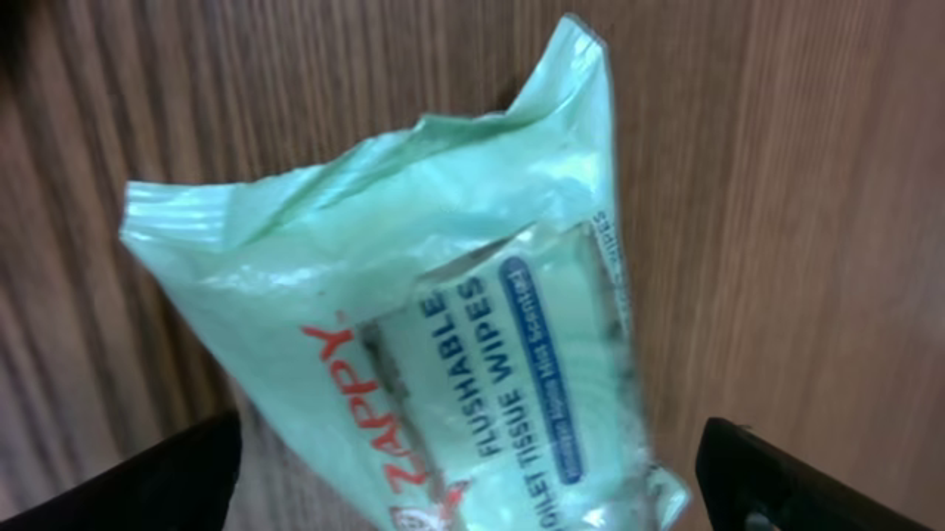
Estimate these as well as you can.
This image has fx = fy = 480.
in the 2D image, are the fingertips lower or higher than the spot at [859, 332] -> The fingertips are lower in the 2D image.
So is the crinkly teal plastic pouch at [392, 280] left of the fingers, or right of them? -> Left, no doubt.
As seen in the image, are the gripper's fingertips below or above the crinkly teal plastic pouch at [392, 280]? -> In the image, the gripper's fingertips are below the crinkly teal plastic pouch at [392, 280].
